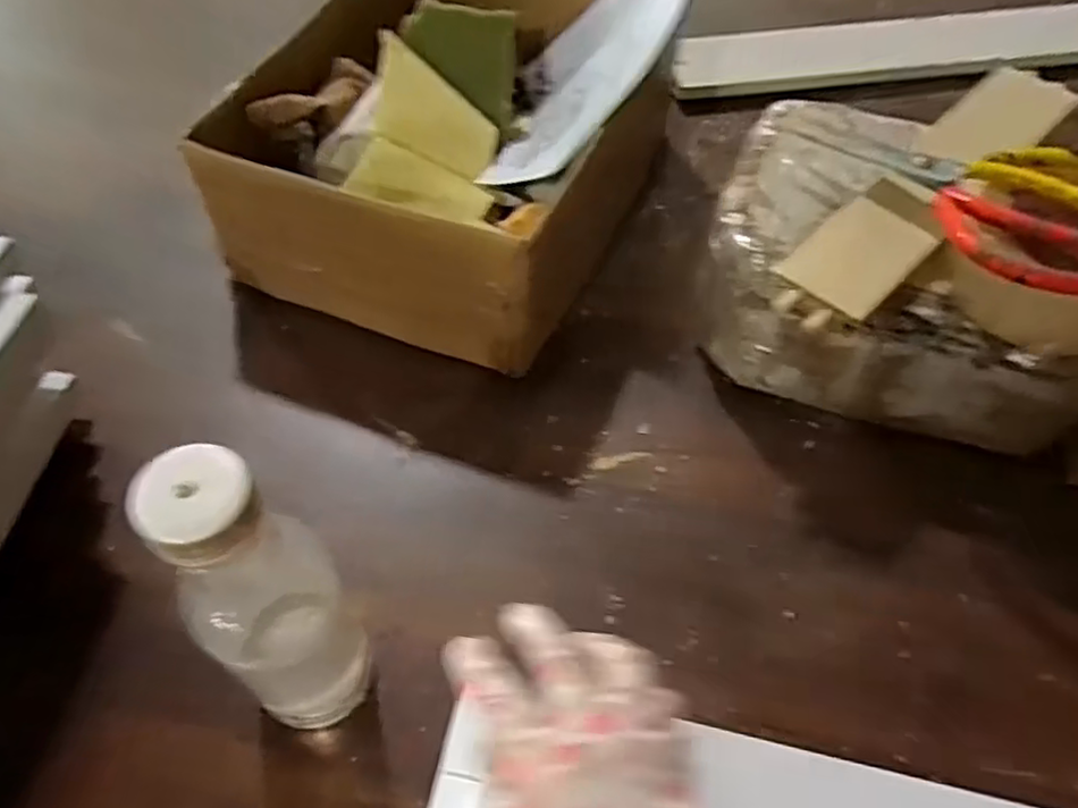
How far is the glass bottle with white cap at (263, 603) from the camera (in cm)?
33.4
